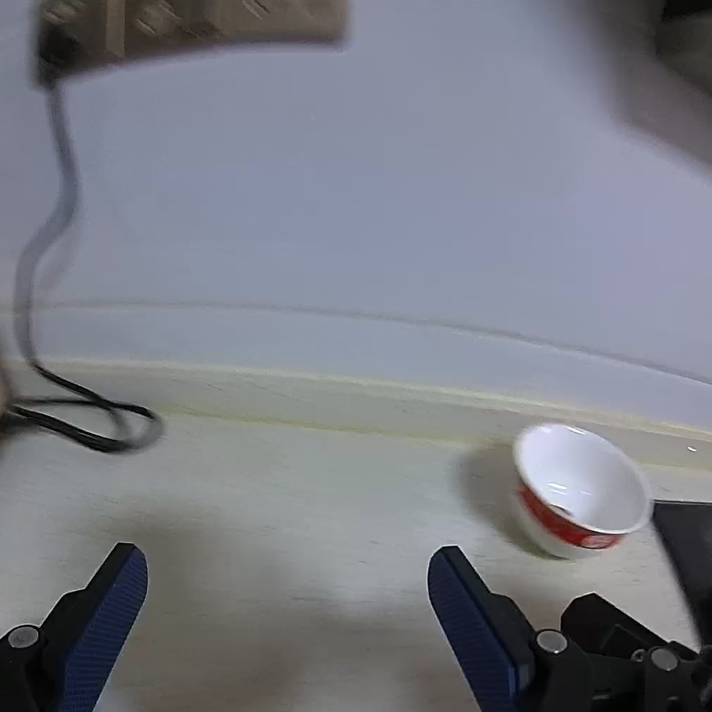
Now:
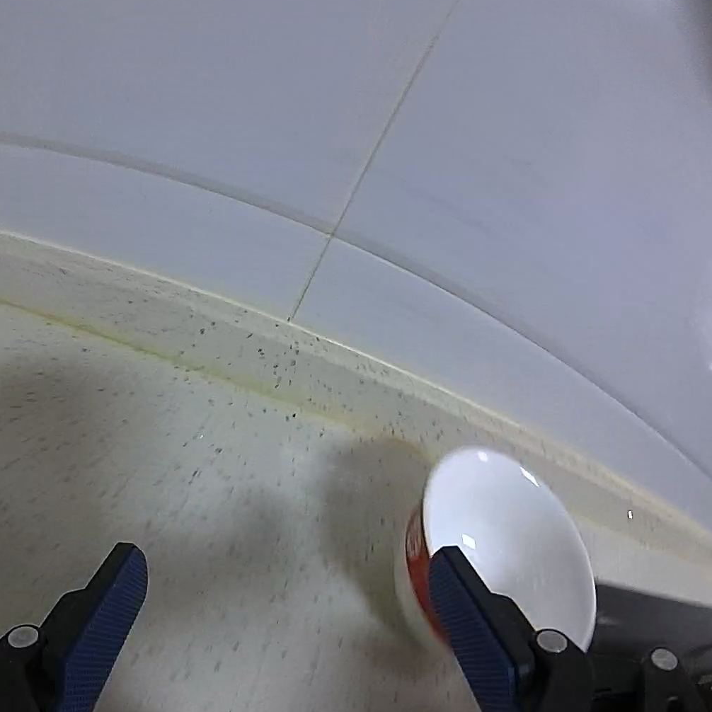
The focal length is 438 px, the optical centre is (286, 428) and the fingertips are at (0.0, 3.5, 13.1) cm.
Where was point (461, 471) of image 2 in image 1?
[534, 443]
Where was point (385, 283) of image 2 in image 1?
[461, 344]
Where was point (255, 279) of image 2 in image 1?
[381, 364]
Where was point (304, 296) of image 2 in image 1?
[415, 367]
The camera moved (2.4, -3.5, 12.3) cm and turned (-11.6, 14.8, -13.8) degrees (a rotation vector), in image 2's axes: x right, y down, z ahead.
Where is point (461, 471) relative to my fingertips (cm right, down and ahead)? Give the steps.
Same point in image 1: (534, 443)
Lens distortion: too large to triangulate
Estimated depth ≈ 17.4 cm
Right of the camera ≈ 7.4 cm
Down from the camera ≈ 1.8 cm
Offset = (right, down, depth) - fingertips = (7.4, 1.8, 17.4) - (0.0, 3.5, 13.1) = (7.4, -1.7, 4.3) cm
Between the fingers? no
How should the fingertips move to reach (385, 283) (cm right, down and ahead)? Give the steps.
Same point in image 1: (461, 344)
Lens distortion: too large to triangulate
Estimated depth ≈ 20.3 cm
Right of the camera ≈ 4.9 cm
Down from the camera ≈ -7.2 cm
Offset = (right, down, depth) - fingertips = (4.9, -7.2, 20.3) - (0.0, 3.5, 13.1) = (4.9, -10.7, 7.2) cm
Between the fingers? no
